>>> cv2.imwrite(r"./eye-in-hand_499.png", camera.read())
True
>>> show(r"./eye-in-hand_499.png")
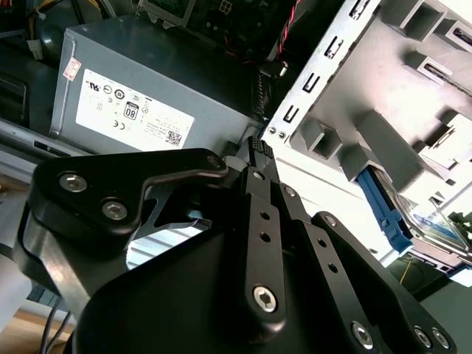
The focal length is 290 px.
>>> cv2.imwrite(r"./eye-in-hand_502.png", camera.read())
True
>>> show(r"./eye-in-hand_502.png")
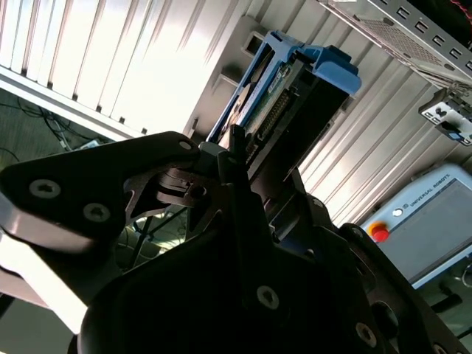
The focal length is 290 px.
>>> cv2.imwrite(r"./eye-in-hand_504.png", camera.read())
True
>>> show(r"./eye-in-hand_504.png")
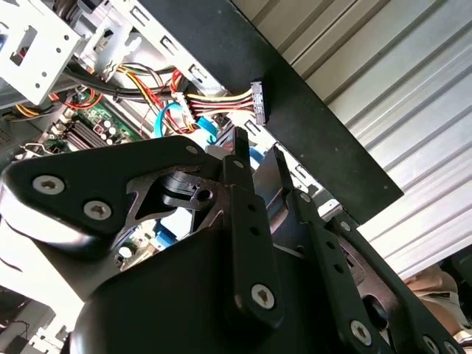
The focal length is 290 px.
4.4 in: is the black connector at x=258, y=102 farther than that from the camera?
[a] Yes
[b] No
a
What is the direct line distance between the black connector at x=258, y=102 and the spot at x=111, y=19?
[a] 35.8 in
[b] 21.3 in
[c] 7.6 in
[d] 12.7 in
c
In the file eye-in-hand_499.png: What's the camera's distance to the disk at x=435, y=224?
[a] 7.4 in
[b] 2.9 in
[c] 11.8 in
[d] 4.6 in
c
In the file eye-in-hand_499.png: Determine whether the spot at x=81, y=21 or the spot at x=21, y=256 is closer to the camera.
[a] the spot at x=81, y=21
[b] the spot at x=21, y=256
b
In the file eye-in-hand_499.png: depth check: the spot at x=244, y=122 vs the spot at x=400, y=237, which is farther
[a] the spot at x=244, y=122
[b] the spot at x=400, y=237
b
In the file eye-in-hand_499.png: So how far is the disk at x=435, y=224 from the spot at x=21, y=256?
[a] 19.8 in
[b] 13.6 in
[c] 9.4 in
b
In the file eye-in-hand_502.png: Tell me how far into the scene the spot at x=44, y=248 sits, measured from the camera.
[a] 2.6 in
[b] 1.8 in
a
